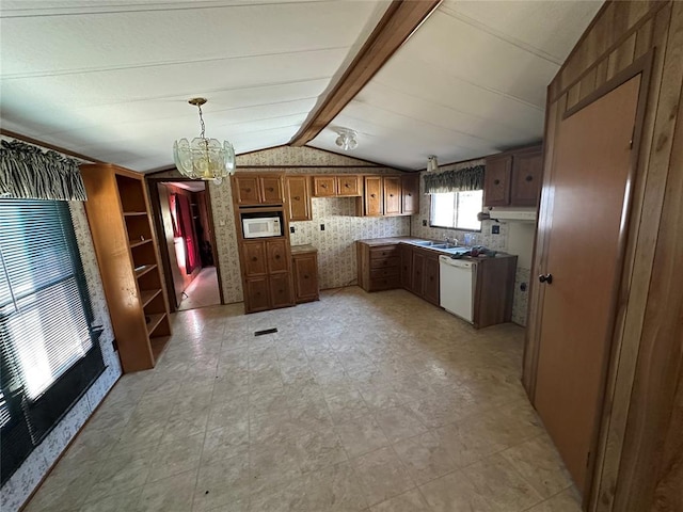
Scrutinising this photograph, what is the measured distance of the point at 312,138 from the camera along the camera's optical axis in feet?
12.4

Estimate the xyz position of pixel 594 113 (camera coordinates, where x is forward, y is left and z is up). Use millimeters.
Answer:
(1370, -1247, 701)

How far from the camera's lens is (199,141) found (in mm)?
2107

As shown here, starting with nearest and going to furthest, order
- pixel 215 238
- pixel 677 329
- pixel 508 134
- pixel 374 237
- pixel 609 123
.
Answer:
pixel 677 329, pixel 609 123, pixel 508 134, pixel 215 238, pixel 374 237

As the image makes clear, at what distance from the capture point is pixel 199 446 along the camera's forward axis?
1.86 meters

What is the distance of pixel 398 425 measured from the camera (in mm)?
1965

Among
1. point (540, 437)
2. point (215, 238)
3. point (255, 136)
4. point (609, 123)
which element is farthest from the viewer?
point (215, 238)

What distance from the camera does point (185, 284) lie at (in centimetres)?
553

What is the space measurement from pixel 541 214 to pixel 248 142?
341cm

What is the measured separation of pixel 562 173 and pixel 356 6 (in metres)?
1.47

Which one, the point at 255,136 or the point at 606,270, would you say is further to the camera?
the point at 255,136

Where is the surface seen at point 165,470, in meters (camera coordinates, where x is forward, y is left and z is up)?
(1.70, 1.07, -1.31)

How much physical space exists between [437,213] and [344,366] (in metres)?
3.14

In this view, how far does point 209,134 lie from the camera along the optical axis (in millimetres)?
2986

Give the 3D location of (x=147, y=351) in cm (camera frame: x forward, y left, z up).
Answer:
(275, 191, -94)

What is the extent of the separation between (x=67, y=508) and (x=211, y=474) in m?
0.73

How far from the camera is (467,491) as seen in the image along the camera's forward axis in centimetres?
150

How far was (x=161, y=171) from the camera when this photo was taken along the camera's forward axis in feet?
13.6

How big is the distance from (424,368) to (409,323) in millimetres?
962

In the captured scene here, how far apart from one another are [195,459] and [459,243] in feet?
12.9

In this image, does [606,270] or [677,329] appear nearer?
[677,329]

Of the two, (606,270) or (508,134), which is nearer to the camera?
(606,270)

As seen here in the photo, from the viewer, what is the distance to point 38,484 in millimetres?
1625
